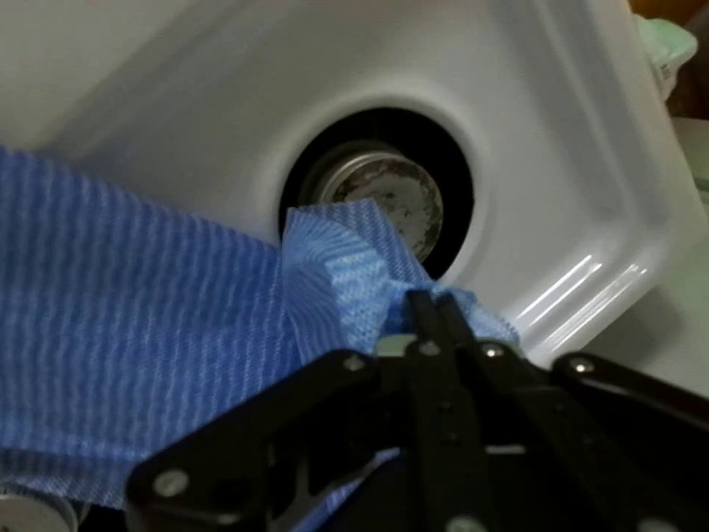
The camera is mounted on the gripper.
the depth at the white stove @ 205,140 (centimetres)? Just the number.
22.7
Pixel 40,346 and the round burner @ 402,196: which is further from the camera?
round burner @ 402,196
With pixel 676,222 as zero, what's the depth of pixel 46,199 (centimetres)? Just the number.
-10.2
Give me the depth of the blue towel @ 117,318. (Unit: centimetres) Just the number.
22.8
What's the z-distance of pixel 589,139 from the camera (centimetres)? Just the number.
28.1
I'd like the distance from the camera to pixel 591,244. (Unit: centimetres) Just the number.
30.6
